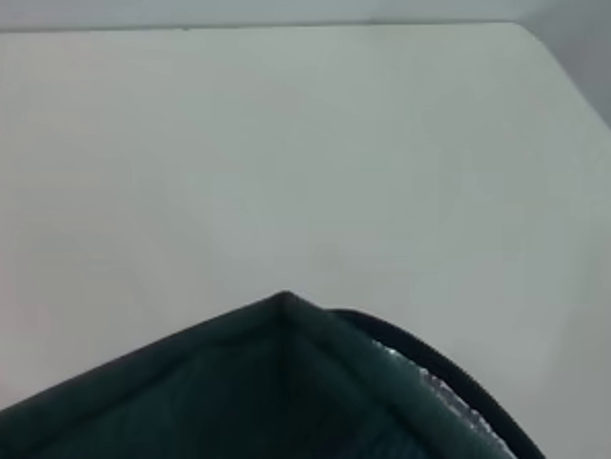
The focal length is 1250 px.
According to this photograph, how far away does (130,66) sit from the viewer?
577 mm

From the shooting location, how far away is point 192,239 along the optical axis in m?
0.534

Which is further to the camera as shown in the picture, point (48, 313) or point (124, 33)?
point (124, 33)

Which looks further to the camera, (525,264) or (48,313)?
(525,264)

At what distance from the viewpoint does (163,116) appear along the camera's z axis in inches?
22.47

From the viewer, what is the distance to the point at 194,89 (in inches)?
23.52

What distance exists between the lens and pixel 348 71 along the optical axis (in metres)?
0.702

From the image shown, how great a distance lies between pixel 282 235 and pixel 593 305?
0.760 ft

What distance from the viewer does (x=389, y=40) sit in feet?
2.476

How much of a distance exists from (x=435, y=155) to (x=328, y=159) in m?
0.096

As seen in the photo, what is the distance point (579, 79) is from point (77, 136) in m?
0.679

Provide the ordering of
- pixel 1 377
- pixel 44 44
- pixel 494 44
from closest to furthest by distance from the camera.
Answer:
1. pixel 1 377
2. pixel 44 44
3. pixel 494 44

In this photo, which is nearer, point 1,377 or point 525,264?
point 1,377

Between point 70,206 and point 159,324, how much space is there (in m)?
0.059

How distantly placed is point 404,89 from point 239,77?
0.445 feet

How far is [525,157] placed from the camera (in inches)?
30.71

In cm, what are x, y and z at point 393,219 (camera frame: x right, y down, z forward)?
(4.5, -0.5, 64.2)

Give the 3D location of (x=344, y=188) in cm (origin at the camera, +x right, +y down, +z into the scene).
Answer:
(2.0, -2.1, 63.0)

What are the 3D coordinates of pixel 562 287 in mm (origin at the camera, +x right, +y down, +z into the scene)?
(146, 33, 710)

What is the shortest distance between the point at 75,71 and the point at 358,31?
233 millimetres

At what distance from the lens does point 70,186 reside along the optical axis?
1.662ft

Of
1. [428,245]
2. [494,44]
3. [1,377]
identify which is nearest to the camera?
[1,377]

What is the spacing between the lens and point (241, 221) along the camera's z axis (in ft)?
1.846
